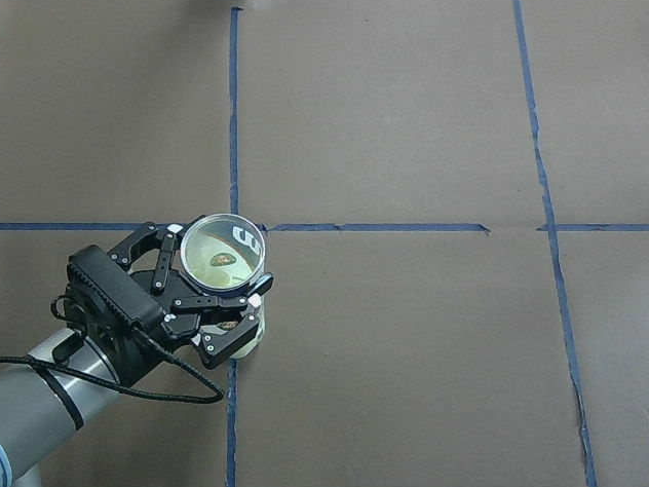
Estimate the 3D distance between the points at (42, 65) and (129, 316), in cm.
60.0
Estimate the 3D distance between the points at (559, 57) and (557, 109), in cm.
8.2
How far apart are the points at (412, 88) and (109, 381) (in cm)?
63.0
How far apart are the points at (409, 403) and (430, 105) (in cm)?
41.6
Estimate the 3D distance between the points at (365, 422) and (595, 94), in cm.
56.5
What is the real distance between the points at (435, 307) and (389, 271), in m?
0.071
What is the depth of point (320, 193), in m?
0.917
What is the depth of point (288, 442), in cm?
80.1
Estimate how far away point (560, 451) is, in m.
0.799
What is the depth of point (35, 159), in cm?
93.1
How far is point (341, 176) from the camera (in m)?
0.928
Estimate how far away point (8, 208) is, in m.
0.902
